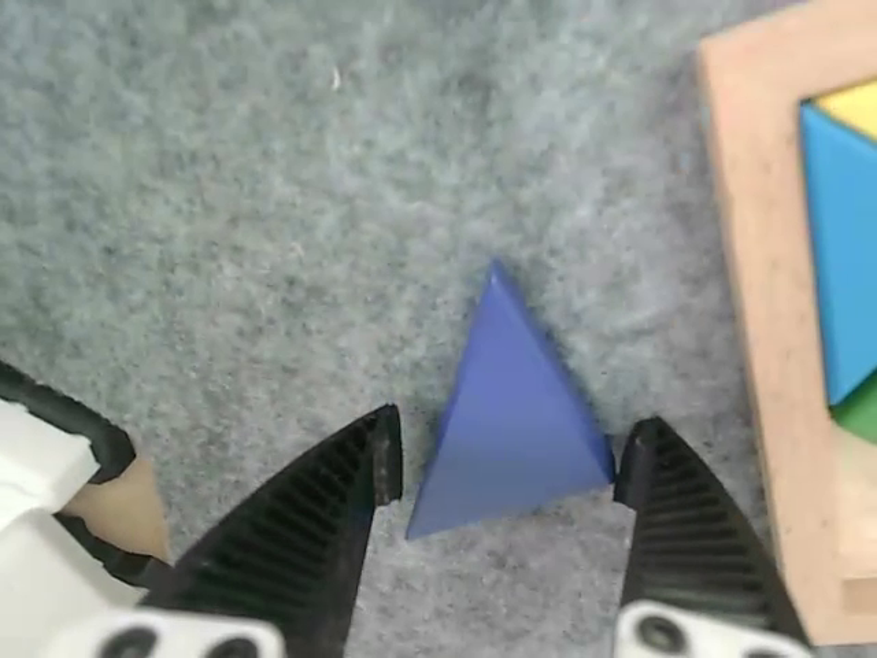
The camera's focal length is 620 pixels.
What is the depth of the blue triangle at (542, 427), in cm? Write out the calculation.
True span ≈ 3.2 cm
Edges: (451, 399), (610, 449)
Apparent span = √((610 - 451)² + (449 - 399)²) = 167 px
Distance = focal length · true span / apparent span = 620 · 3.2 / 167 = 11.9 cm
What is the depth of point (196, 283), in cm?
11.7
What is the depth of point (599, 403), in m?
0.12
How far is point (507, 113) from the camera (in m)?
0.09
